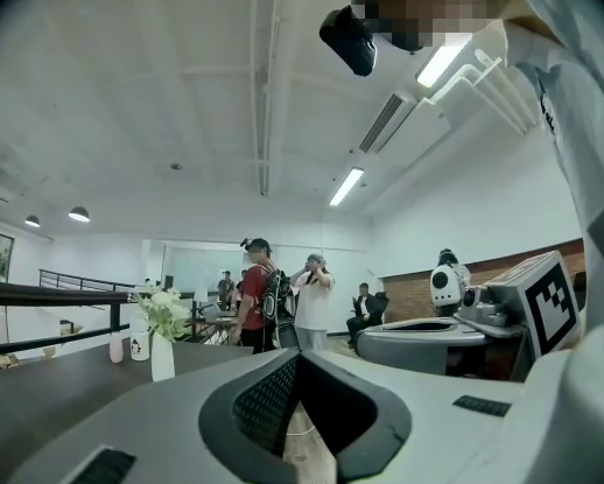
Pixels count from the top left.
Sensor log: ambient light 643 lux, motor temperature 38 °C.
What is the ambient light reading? The ambient light reading is 643 lux.
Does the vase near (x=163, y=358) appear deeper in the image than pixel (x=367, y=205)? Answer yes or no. no
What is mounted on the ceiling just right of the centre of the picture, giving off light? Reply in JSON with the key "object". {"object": "long tube light"}
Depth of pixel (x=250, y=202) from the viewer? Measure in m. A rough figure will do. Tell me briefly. Looks like 4.1 m.
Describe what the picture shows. It is a wide-angle view of a bright indoor room with white walls, where several people stand or sit near tables and pale robotic equipment.
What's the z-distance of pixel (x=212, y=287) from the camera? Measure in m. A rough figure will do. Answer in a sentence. It's roughly 4.7 m from the lens.
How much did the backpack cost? Can't tell from a photo.
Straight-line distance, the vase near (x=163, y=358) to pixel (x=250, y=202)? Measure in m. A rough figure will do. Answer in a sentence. They're about 4.0 m apart.
